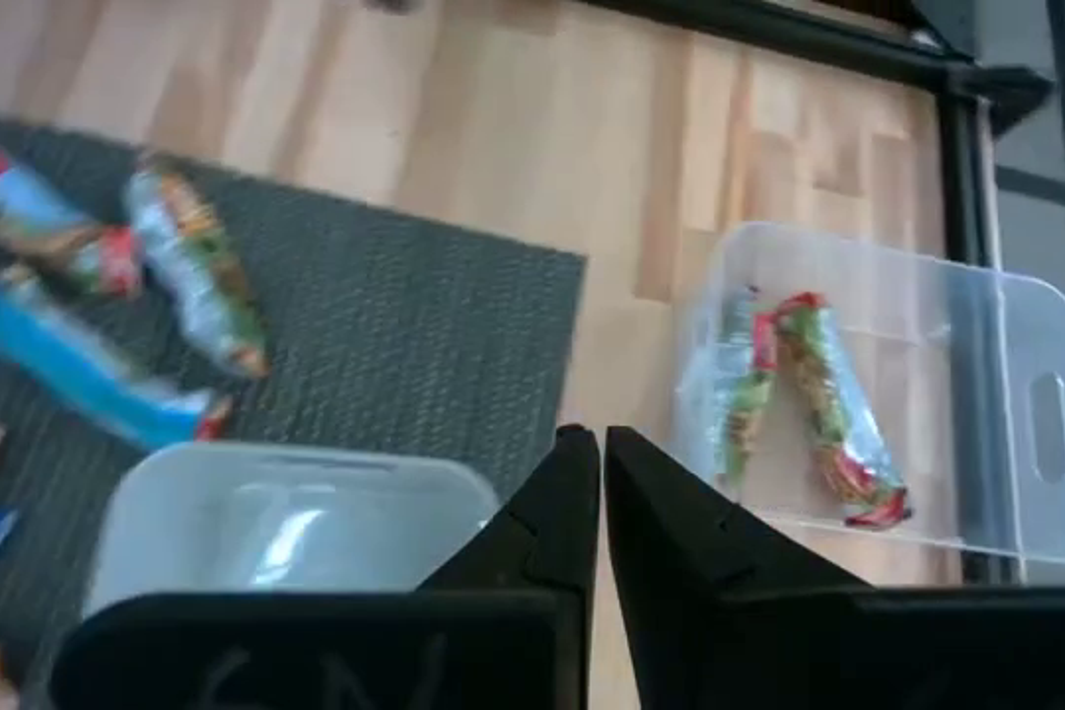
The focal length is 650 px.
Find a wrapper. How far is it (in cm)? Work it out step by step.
Pixel: (856, 470)
Edges: (787, 301), (881, 526)
Size in pixels = √((881 - 787)² + (526 - 301)²) = 244 px
Actual size ≈ 13.1 cm
Distance from the camera = focal length × actual size / size in pixels = 650 × 13.1 / 244 = 34.9 cm
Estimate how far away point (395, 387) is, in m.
0.338
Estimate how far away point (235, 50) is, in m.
0.376
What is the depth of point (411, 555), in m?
0.315
